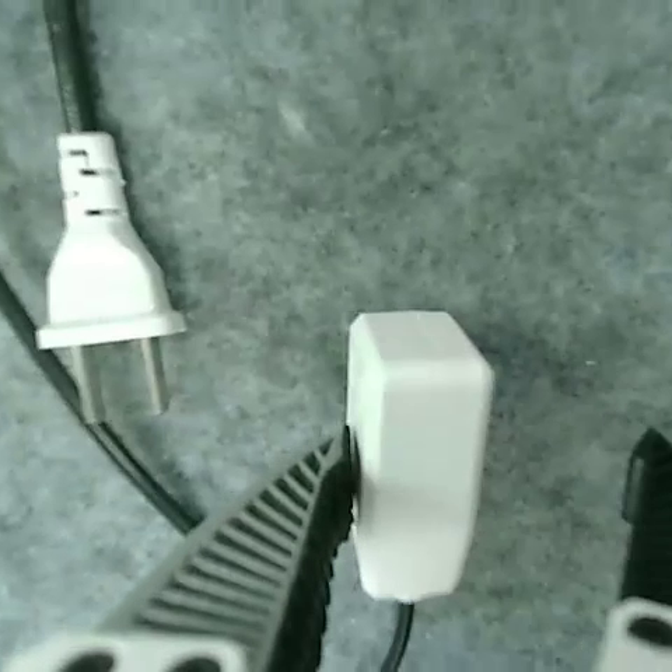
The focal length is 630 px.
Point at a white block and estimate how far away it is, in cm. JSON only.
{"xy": [415, 448], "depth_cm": 11.0}
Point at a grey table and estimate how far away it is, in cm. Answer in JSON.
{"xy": [538, 168], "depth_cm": 11.7}
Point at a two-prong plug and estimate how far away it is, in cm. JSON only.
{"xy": [107, 287], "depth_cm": 11.3}
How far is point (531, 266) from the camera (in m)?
0.12
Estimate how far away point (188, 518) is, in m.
0.14
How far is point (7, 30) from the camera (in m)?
0.10
